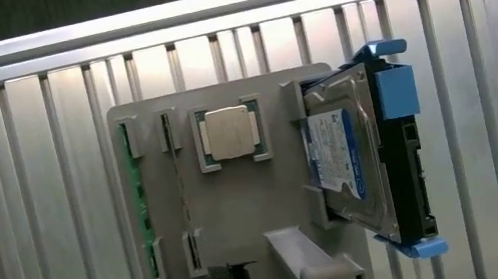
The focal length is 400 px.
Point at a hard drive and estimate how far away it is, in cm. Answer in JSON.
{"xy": [360, 134], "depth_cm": 23.0}
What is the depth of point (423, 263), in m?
0.372
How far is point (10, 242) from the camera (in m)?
0.359
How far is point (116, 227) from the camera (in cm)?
36.2
